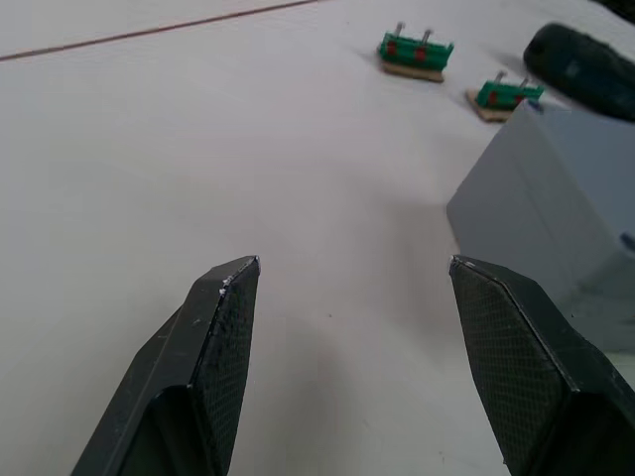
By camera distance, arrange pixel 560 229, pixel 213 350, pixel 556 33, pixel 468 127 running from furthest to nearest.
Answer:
pixel 556 33 → pixel 468 127 → pixel 560 229 → pixel 213 350

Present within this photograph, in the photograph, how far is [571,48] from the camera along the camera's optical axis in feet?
0.967

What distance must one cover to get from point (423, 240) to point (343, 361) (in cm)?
6.9

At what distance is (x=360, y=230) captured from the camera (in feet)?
0.529

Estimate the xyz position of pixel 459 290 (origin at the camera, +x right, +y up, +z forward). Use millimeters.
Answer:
(33, -13, 92)

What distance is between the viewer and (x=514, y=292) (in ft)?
0.229

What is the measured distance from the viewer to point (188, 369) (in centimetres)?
5.6

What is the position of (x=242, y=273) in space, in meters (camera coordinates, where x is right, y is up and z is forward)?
(-0.016, -0.008, 0.080)

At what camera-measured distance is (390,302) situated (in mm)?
141

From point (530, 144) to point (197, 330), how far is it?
5.06 inches

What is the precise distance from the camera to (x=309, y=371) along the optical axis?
11.8 centimetres

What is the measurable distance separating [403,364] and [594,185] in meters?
0.080

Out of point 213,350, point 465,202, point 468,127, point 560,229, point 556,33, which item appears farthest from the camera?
point 556,33

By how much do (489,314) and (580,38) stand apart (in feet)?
1.065

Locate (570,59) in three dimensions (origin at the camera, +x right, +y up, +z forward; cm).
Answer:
(19.2, 13.5, 29.6)

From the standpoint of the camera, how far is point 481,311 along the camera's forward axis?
80 mm

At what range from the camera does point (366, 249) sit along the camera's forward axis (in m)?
0.156

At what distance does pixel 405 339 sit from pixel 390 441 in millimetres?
34

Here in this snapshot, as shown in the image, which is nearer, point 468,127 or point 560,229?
point 560,229

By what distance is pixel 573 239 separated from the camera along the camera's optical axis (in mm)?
113

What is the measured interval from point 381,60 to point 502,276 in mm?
225

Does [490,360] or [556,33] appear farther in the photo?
[556,33]
